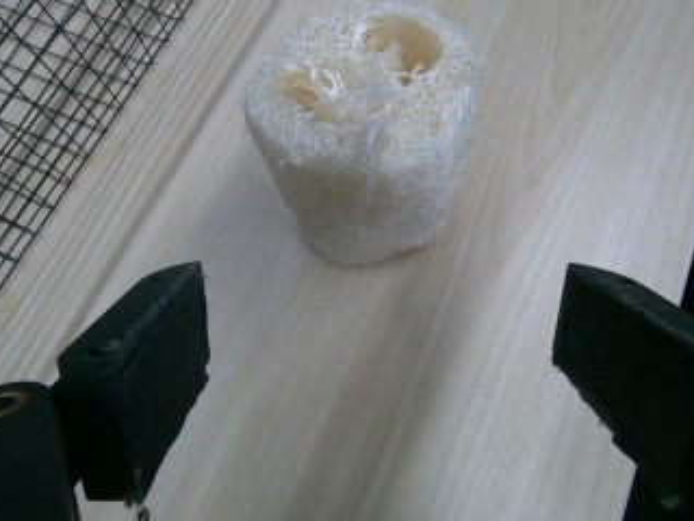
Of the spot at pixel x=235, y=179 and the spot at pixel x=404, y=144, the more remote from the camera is the spot at pixel x=235, y=179.
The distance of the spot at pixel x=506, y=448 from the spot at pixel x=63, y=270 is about 7 inches.
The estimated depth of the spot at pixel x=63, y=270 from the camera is 7 inches.
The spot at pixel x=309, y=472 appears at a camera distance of 7 inches.
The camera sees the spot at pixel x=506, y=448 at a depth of 7 inches.
